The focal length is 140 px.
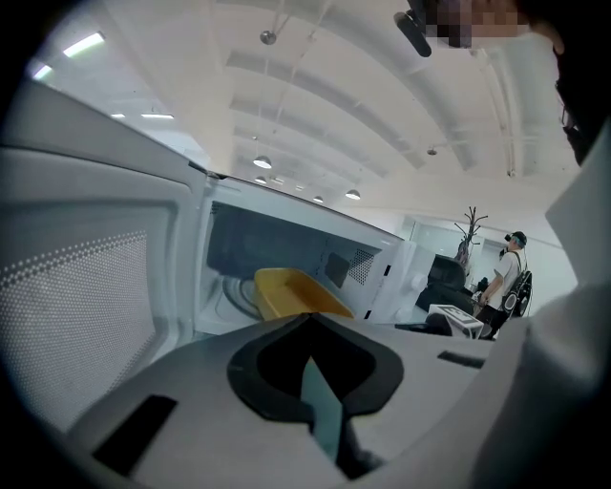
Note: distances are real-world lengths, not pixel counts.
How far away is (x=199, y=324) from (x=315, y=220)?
0.786 ft

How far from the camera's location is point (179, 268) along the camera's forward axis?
0.402 ft

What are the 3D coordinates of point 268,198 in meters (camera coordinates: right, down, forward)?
(-0.047, -0.056, 0.171)

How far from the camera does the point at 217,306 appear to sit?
0.700ft

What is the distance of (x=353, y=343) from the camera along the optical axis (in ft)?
0.202

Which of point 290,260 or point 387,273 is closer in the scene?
point 387,273

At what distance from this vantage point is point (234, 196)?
0.159m

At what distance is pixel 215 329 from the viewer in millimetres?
187

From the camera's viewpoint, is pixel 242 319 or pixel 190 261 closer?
pixel 190 261

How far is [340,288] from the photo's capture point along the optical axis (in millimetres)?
342

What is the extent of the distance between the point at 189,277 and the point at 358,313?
295 mm

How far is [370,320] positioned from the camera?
27.2 cm

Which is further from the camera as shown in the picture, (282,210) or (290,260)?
(290,260)

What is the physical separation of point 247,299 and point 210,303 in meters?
0.075

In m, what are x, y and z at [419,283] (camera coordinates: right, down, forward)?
(0.218, 0.078, 0.233)

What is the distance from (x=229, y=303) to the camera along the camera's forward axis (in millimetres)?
232

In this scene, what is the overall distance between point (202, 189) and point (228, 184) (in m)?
0.031
